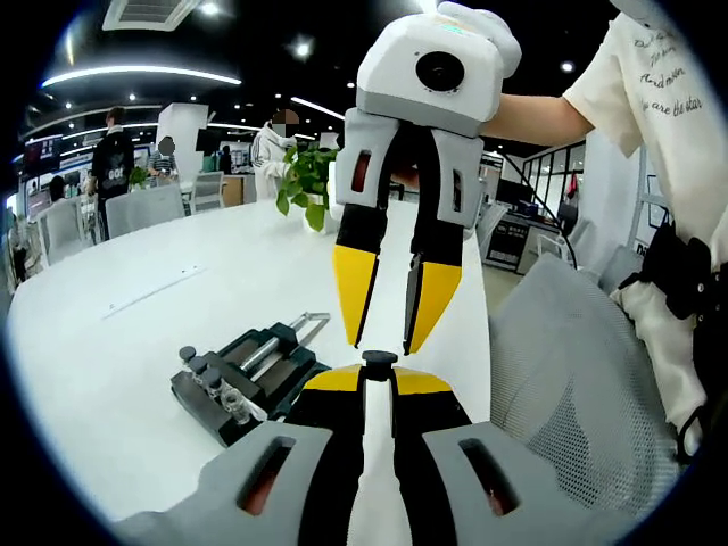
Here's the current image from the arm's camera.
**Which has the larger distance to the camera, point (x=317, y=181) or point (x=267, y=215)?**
point (x=267, y=215)

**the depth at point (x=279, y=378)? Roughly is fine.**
21 cm

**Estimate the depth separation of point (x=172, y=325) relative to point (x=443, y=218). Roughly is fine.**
15 cm

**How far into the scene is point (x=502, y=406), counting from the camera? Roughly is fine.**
23 cm

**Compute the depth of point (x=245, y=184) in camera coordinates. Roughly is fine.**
449 cm

